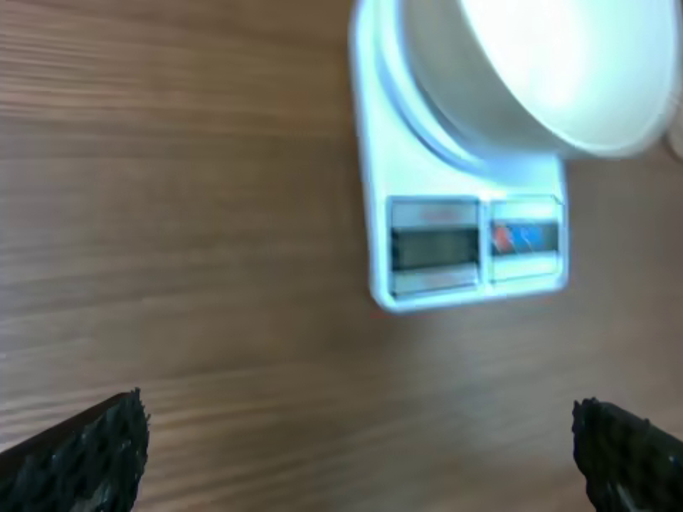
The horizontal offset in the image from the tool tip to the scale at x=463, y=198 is 0.055 m right.
